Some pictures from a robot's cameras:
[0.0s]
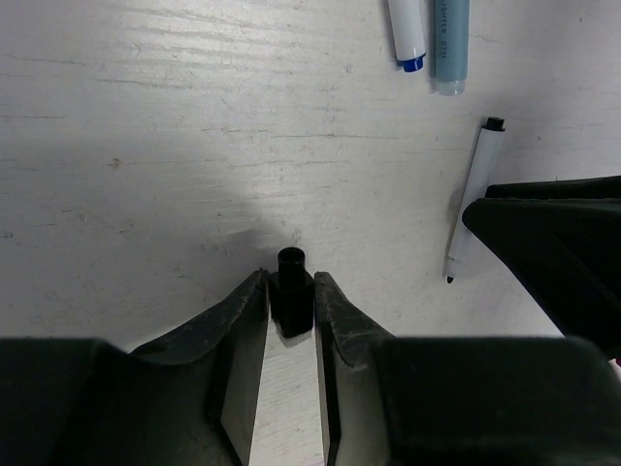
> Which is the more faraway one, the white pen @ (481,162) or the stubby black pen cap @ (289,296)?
The white pen.
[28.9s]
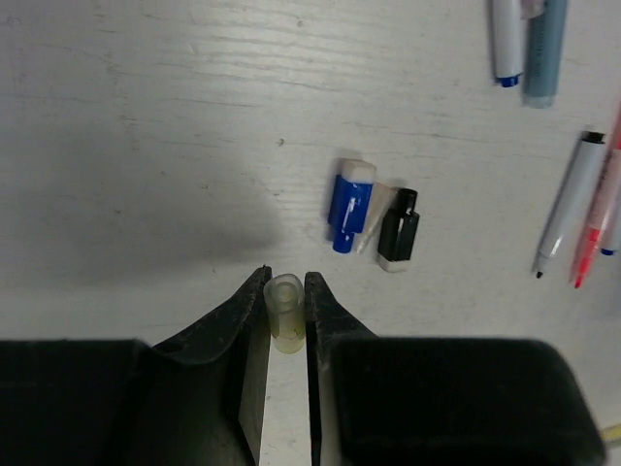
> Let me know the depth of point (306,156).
Approximately 15.6 cm.
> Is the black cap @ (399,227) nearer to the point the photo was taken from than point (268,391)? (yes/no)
Yes.
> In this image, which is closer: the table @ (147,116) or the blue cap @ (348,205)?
The table.
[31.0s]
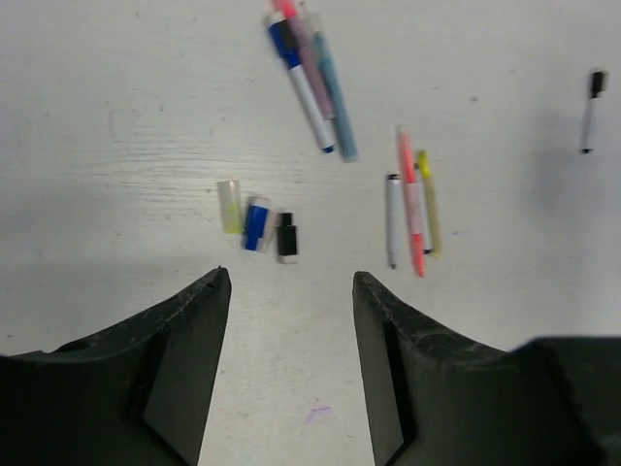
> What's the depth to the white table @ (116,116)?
Approximately 24.4 cm.
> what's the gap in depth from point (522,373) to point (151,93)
Approximately 21.7 cm.
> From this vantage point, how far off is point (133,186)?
Approximately 25.2 cm.
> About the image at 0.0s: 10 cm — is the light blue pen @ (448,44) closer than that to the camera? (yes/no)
No.
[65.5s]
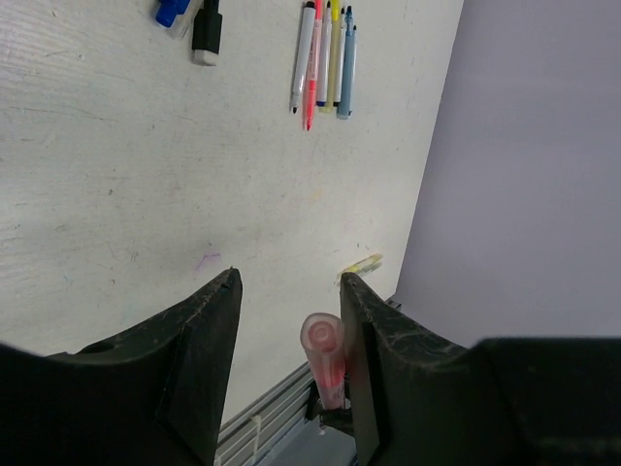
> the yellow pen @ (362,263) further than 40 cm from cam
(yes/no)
Yes.
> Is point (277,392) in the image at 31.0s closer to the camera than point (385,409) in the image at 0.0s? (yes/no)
No.
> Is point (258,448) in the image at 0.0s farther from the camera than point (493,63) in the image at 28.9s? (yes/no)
Yes.
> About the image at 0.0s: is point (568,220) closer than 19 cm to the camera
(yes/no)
Yes.
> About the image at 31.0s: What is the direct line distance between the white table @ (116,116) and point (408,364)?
Approximately 24.8 cm.
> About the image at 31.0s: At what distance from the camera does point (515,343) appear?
Approximately 46.0 cm.
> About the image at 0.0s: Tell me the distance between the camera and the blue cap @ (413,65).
Approximately 13.3 cm.
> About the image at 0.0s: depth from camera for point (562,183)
Approximately 16.9 cm.
